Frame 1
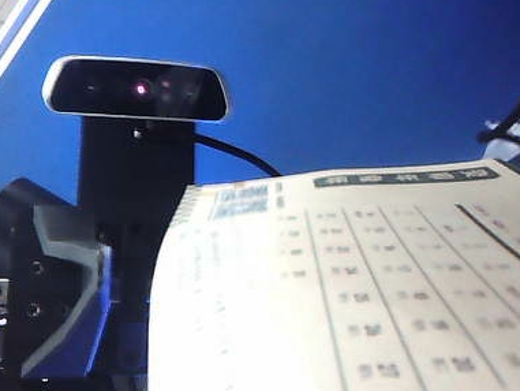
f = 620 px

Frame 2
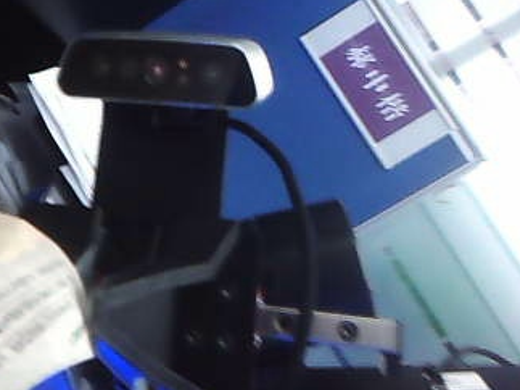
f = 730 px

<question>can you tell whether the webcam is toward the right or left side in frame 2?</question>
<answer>left</answer>
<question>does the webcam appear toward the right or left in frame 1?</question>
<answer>left</answer>
